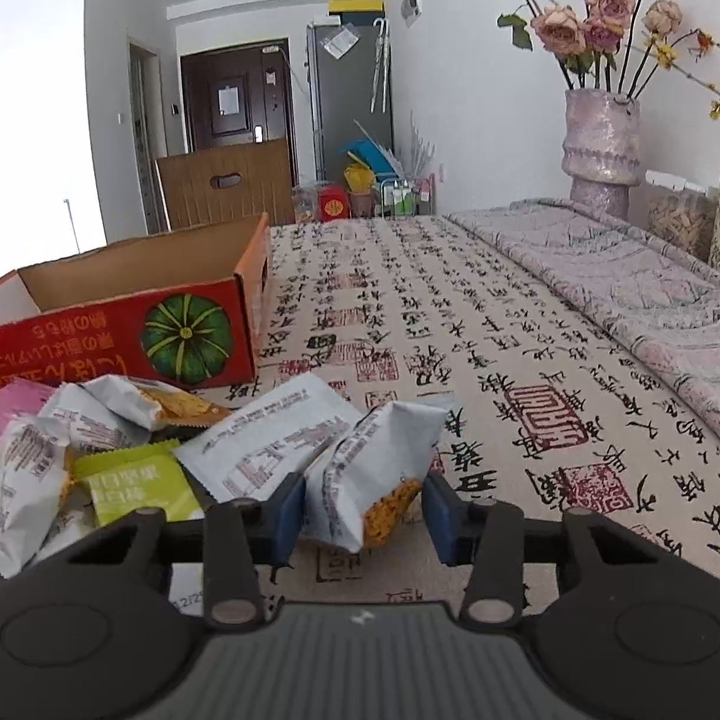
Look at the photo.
If someone said the small white snack packet at (x=369, y=473) is to the right of the lime green packet at (x=139, y=485) in this photo, would they be right?
yes
Suppose a half-photo thumbnail must include the part of the open red cardboard box at (x=69, y=349). Which half, right or left, should it show?
left
Is the open red cardboard box at (x=69, y=349) farther from the left or right edge of the photo?
right
In which direction, rightward or leftward from the camera, would a sideways sweep of the lime green packet at (x=139, y=485) bring it into contact with the small white snack packet at (x=369, y=473)?
rightward
